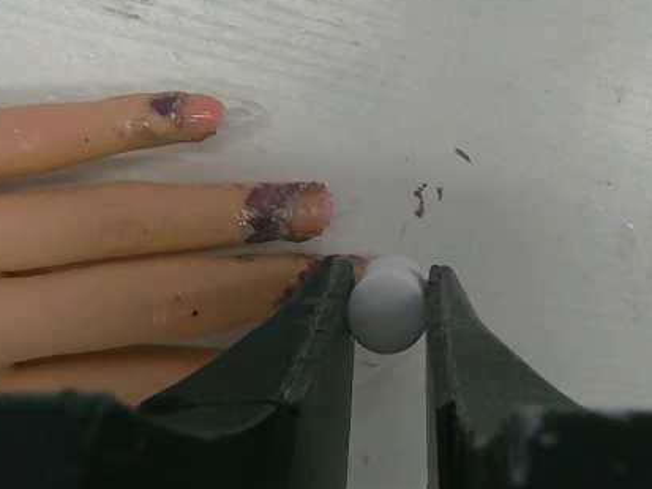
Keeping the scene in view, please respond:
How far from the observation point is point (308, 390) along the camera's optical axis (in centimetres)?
8.1

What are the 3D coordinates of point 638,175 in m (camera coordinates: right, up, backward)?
(0.087, 0.019, -0.181)

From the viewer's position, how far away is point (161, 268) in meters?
0.15

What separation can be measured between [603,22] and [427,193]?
0.219 ft

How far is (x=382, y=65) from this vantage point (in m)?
0.17

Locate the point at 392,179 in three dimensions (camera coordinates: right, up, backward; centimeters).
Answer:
(1.7, 1.7, -17.2)

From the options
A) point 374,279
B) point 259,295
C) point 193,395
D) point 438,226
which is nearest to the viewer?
point 193,395

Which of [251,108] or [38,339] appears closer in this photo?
[38,339]

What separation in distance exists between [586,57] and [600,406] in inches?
3.90

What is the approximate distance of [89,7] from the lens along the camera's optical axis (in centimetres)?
15.7

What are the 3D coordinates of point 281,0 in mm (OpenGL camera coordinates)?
(-10, 58, -161)

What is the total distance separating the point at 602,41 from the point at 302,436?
146mm

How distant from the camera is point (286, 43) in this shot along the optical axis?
0.535 feet

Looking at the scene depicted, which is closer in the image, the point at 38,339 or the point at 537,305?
the point at 38,339

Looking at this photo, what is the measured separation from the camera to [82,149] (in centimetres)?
14.1

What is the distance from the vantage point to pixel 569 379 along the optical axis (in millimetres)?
189

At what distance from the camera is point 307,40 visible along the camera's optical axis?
16.4cm

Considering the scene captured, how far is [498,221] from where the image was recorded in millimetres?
178

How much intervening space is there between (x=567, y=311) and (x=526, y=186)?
0.04 metres

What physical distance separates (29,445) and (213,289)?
11.5 centimetres

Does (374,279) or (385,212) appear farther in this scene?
(385,212)

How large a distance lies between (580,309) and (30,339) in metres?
0.14

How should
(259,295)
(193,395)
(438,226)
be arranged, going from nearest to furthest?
(193,395) → (259,295) → (438,226)
